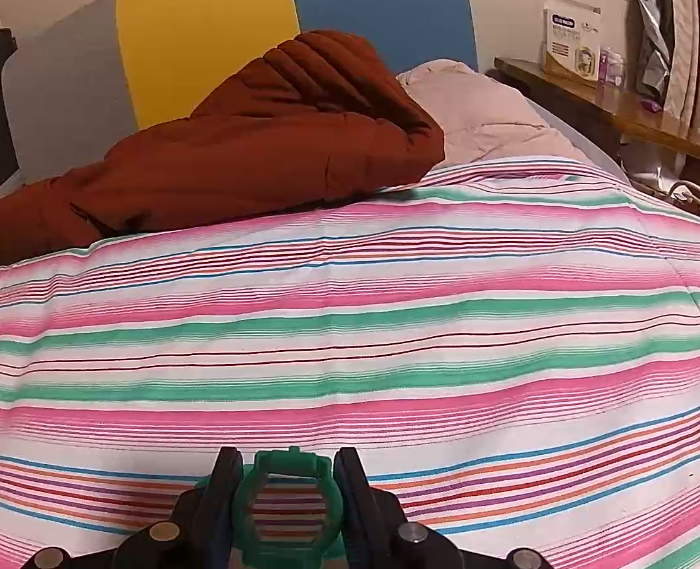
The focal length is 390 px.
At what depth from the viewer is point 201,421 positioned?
18.2cm

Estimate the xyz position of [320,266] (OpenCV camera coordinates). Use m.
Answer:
(-0.020, -0.013, 0.270)

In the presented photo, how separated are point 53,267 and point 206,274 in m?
0.189

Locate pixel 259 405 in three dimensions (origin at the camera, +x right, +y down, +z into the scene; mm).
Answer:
(-46, 63, 190)

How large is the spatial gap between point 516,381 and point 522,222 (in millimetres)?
166

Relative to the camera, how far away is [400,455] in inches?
6.67

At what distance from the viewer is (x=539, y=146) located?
0.425 meters

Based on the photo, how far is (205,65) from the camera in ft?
2.237

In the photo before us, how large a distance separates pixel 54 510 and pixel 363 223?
0.954 ft

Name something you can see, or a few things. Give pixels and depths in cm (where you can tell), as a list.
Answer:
- wooden side table (630, 117)
- rust-brown jacket (246, 148): 30.6 cm

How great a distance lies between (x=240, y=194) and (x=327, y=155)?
0.255ft

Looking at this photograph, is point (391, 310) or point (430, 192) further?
point (430, 192)

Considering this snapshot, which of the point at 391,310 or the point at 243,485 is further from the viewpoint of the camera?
the point at 391,310

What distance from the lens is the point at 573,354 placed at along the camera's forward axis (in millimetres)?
210

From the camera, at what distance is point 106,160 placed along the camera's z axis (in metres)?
0.375

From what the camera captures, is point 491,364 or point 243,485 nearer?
point 243,485

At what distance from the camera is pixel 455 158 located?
1.407 ft

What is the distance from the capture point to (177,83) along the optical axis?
690 mm
